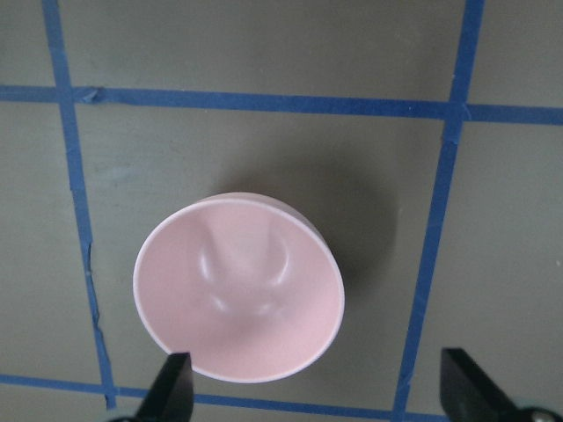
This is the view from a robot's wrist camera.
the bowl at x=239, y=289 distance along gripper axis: 12.4 cm
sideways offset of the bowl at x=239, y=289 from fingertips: 4.4 cm to the left
